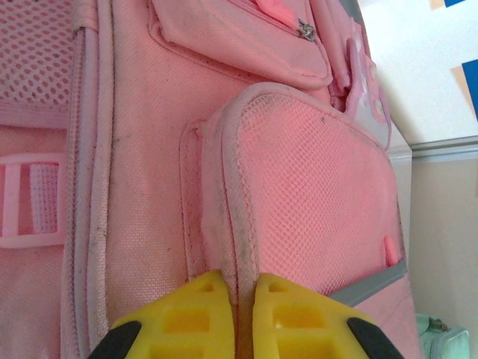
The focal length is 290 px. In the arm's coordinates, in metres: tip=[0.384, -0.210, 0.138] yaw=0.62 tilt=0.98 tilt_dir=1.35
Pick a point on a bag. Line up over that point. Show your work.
Bag: at (195, 137)
Spot straight below the gripper: (209, 281)
Offset right in the picture ~ -0.005 m
Offset up in the picture ~ 0.051 m
Picture right, in the arm's axes = (cos(yaw), sin(yaw)) = (cos(0.62), sin(0.62)) = (0.814, 0.581)
Picture up, in the arm's axes = (-sin(yaw), cos(yaw)) = (-0.581, 0.814)
Move = offset right * picture right + offset up * picture up = -0.005 * (0.814, 0.581) + 0.051 * (-0.581, 0.814) = (-0.034, 0.039) m
Target = tip + move = (0.384, -0.210) + (-0.034, 0.039) = (0.350, -0.171) m
Distance to move = sqrt((-0.034)**2 + 0.039**2) = 0.052 m
Already lined up (within 0.02 m)? 0.052 >= 0.02, so no
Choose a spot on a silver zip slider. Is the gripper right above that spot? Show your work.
Silver zip slider: at (304, 31)
Spot straight below the gripper: (209, 281)
Offset right in the picture ~ 0.057 m
Offset up in the picture ~ 0.120 m
Picture right, in the arm's axes = (cos(yaw), sin(yaw)) = (cos(0.62), sin(0.62)) = (0.814, 0.581)
Picture up, in the arm's axes = (-sin(yaw), cos(yaw)) = (-0.581, 0.814)
Move = offset right * picture right + offset up * picture up = 0.057 * (0.814, 0.581) + 0.120 * (-0.581, 0.814) = (-0.023, 0.131) m
Target = tip + move = (0.384, -0.210) + (-0.023, 0.131) = (0.361, -0.079) m
Distance to move = sqrt((-0.023)**2 + 0.131**2) = 0.133 m
Lined up (within 0.02 m)? 0.133 >= 0.02, so no
